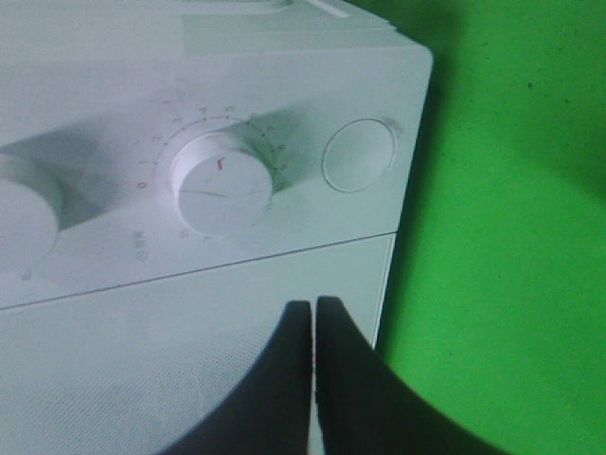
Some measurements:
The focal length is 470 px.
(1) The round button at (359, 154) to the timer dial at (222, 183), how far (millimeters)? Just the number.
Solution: 64
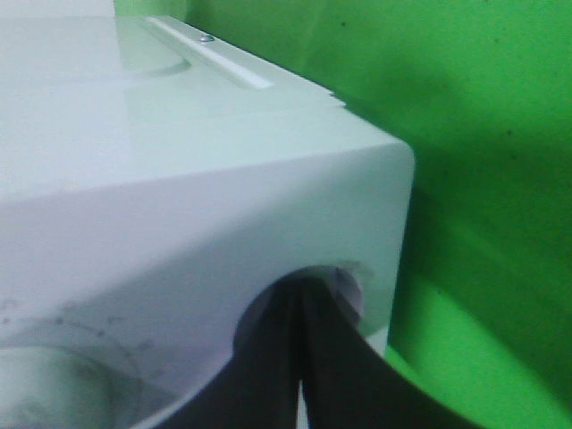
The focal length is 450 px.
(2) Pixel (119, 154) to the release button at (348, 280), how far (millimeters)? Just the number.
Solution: 60
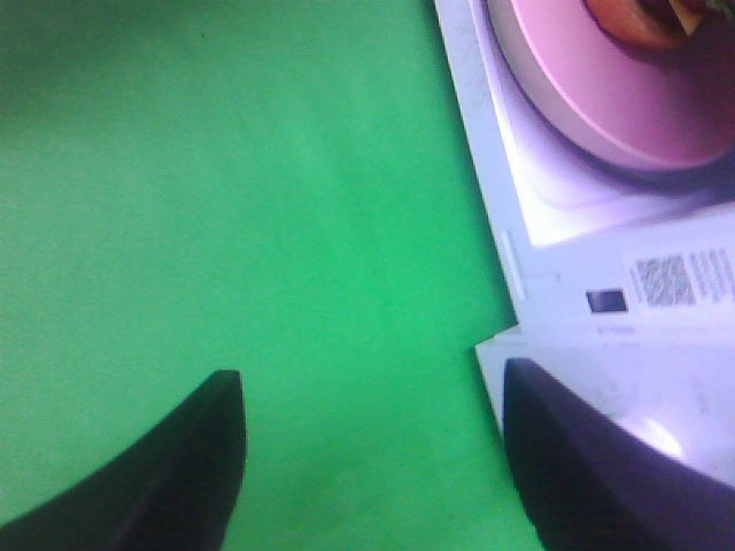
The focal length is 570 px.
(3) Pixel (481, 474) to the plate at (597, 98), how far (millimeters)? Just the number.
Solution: 218
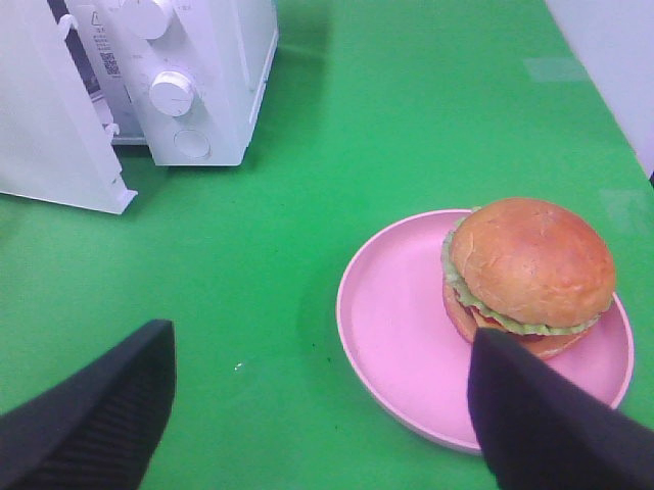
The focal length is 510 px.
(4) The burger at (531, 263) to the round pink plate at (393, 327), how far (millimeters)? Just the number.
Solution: 122
